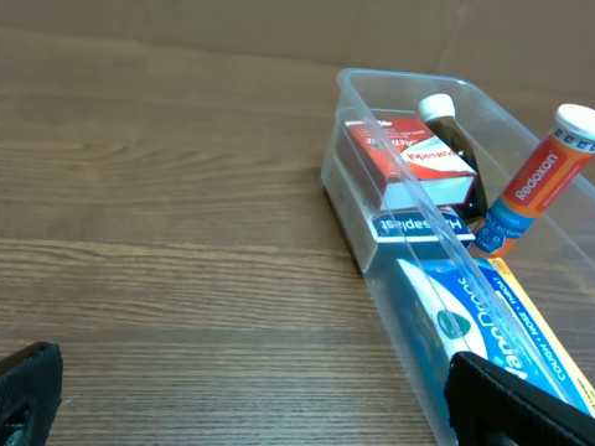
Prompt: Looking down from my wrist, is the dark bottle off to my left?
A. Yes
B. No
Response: B

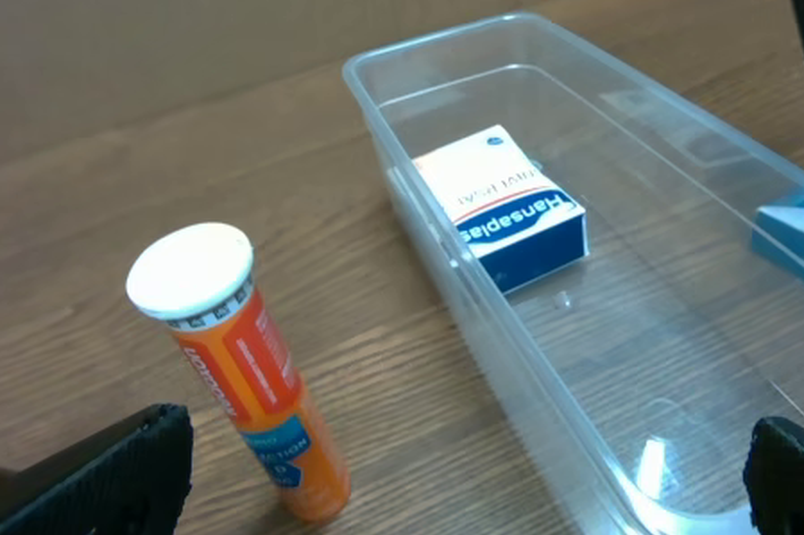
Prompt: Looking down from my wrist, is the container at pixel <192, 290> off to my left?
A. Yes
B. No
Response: A

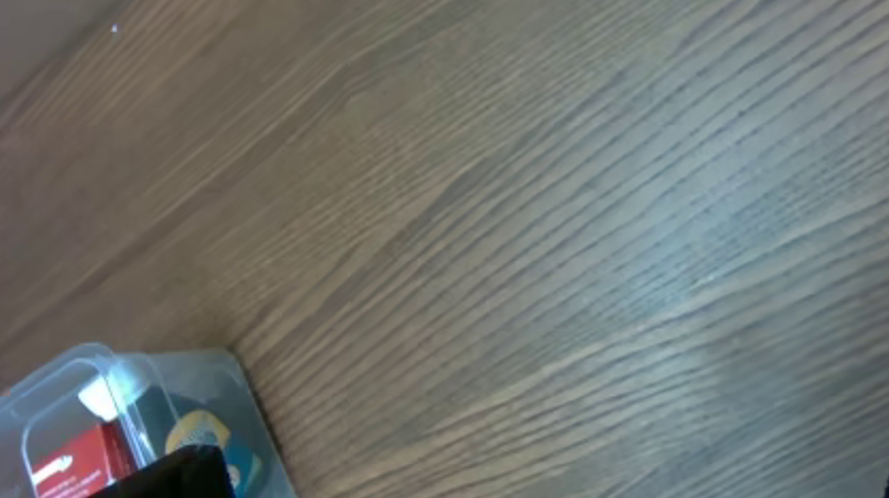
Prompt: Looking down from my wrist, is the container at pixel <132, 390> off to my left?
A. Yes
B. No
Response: A

